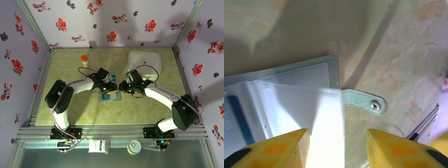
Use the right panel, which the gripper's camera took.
> closest to cam between the surface at (432,153) and the small strap at (364,100)?
the surface at (432,153)
> i need the depth for the surface at (229,101)
0.079 m
> Going by depth from the camera, is the surface at (404,30) the nearer one relative to the surface at (246,44)? Return a boolean.
false
> Can you estimate how far the surface at (404,30) is from the small strap at (364,100)?
0.134 m
